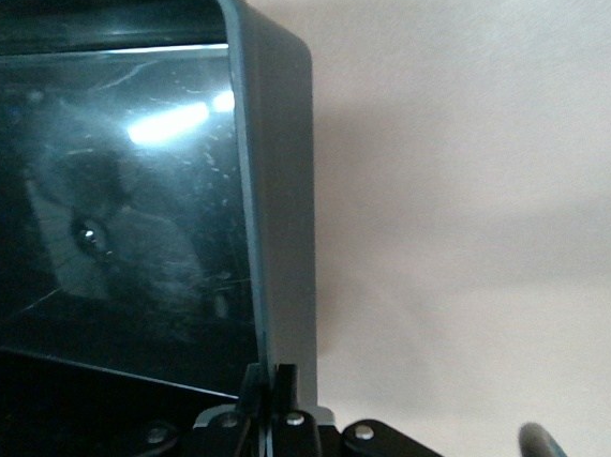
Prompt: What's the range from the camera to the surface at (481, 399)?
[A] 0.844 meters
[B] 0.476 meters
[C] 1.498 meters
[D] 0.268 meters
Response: D

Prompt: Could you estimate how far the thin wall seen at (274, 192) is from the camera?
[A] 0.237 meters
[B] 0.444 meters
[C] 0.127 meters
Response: C

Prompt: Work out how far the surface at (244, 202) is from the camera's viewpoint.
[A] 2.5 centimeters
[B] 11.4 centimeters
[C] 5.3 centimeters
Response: B

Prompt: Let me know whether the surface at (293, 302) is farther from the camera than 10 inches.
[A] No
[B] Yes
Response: A

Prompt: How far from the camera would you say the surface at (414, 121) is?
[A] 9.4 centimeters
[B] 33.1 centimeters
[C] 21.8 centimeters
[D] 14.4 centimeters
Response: C

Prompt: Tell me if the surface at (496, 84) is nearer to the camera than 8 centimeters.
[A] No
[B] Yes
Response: A

